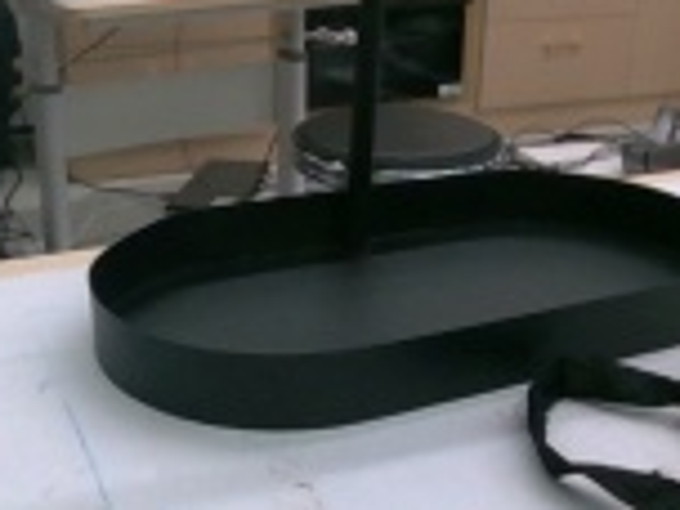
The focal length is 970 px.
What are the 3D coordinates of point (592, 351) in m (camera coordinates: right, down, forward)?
(0.097, 0.038, 0.391)

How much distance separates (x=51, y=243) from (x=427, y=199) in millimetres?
1544

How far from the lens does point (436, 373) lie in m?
0.357

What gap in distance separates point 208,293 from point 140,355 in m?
0.106

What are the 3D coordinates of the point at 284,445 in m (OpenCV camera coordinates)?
(-0.020, 0.065, 0.334)

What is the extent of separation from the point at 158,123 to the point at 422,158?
743 mm

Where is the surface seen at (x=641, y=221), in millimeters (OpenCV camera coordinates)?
(151, -17, 509)

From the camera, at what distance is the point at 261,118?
2.101 meters

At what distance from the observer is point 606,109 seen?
11.016 feet

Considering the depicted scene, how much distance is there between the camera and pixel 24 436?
1.084 feet

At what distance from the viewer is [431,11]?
2982mm

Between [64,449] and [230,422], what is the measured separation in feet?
0.190

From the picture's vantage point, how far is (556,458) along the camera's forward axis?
1.037 ft

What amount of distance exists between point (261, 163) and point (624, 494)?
8.108ft

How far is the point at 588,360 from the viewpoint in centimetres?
36.6

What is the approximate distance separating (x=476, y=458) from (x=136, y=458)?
0.114 m

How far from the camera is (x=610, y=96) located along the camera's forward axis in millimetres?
3349

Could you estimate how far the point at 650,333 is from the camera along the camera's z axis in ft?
1.324
